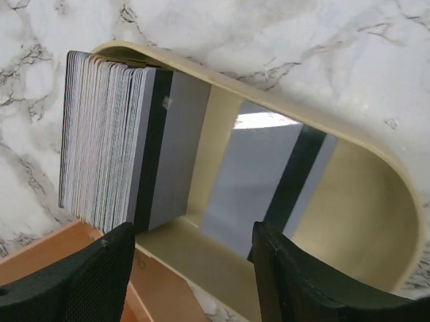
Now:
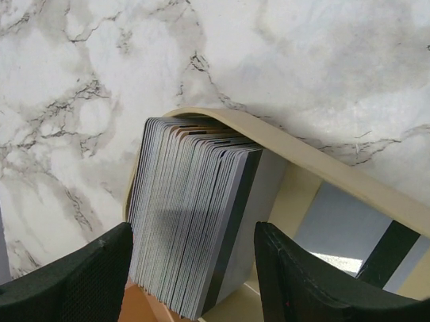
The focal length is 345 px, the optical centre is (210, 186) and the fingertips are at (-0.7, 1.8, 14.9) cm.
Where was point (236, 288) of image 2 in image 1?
[171, 219]
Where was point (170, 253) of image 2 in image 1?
[98, 176]
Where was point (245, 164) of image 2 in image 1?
[155, 78]
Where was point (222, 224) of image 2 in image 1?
[139, 138]
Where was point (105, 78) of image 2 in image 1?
[46, 40]
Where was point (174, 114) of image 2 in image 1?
[97, 51]
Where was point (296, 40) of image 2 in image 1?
out of view
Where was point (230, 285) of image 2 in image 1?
[163, 214]
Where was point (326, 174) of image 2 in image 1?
[240, 91]
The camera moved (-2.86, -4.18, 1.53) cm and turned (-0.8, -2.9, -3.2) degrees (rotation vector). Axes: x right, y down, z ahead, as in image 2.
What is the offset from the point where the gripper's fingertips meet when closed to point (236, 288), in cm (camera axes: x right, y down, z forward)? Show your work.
Same point in image 1: (171, 219)
Lens distortion: small
Corrected for the turn = (171, 219) rotated by (0.8, 2.9, 3.2) degrees = (187, 212)
Shift in y = 212 − 288 = -76 px
Pixels from centre = 212 − 186 = 26 px
Depth = (focal length × move down − pixels from centre × move ahead) ÷ shift = (345 × (-4.18) − 26 × 1.53) ÷ (-76) = (-1442.1 − 39.78) ÷ (-76) = -1481.88 ÷ (-76) = 19.5 cm
Right of the camera = (x − centre x) × depth ÷ focal length = (236 − 210) × 19.5 ÷ 345 = 1.5 cm
Down from the camera = (y − centre y) × depth ÷ focal length = (288 − 186) × 19.5 ÷ 345 = 5.8 cm
Offset = (right, down, depth) − fingertips = (1.5, 5.8, 19.5) − (-0.7, 1.8, 14.9) = (2.2, 4.0, 4.6) cm
Would the fingertips close on that exact spot? no
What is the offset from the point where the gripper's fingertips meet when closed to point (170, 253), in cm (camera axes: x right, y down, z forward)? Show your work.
Same point in image 1: (98, 176)
Lens distortion: small
Corrected for the turn = (98, 176) rotated by (0.8, 2.9, 3.2) degrees = (118, 166)
Shift in y = 166 − 253 = -87 px
Pixels from centre = 166 − 186 = -20 px
Depth = (focal length × move down − pixels from centre × move ahead) ÷ shift = (345 × (-4.18) − (-20) × 1.53) ÷ (-87) = (-1442.1 − (-30.6)) ÷ (-87) = -1411.5 ÷ (-87) = 16.2 cm
Right of the camera = (x − centre x) × depth ÷ focal length = (170 − 210) × 16.2 ÷ 345 = -1.9 cm
Down from the camera = (y − centre y) × depth ÷ focal length = (253 − 186) × 16.2 ÷ 345 = 3.1 cm
Offset = (right, down, depth) − fingertips = (-1.9, 3.1, 16.2) − (-0.7, 1.8, 14.9) = (-1.2, 1.3, 1.3) cm
Would the fingertips close on that exact spot? no
